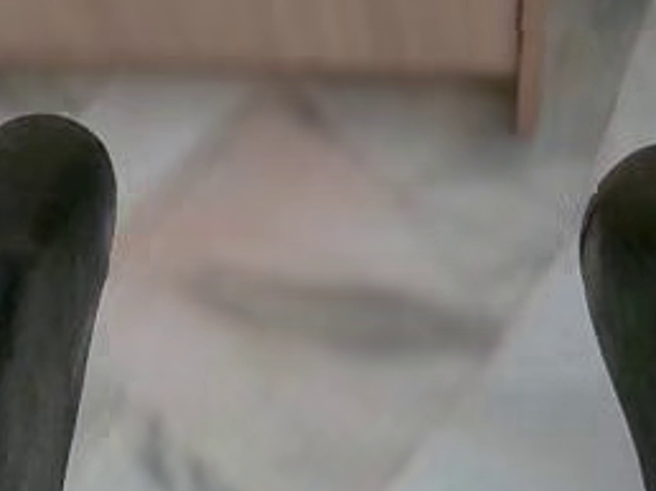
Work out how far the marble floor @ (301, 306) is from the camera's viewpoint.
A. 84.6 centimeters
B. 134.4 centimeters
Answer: A
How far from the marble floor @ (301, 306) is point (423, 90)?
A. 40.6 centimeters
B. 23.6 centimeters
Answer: B
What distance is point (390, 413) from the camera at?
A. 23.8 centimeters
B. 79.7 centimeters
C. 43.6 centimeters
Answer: B
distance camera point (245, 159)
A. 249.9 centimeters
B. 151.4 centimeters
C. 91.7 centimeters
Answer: C
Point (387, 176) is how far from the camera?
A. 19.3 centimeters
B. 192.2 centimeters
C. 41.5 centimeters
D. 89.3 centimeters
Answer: D
